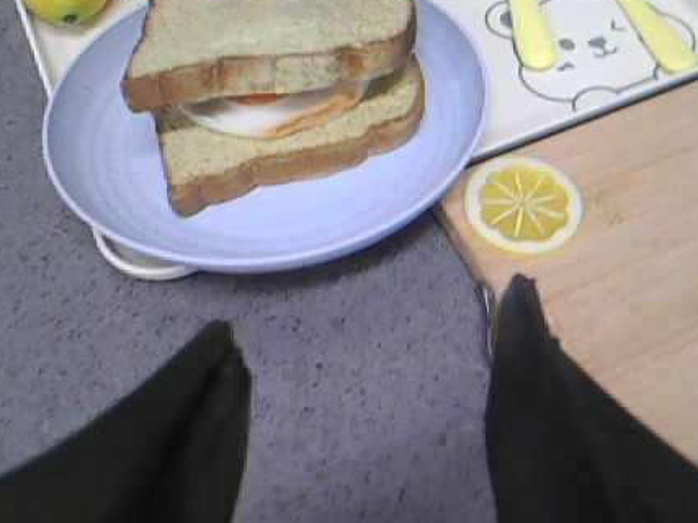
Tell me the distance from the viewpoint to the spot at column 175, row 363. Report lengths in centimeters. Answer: 10.5 centimeters
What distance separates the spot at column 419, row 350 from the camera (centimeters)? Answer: 37.1 centimeters
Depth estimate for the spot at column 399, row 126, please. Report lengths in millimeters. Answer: 394 millimeters
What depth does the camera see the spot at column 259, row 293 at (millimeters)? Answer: 391 millimeters
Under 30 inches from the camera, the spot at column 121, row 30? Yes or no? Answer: yes
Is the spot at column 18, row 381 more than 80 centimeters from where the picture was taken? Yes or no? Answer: no
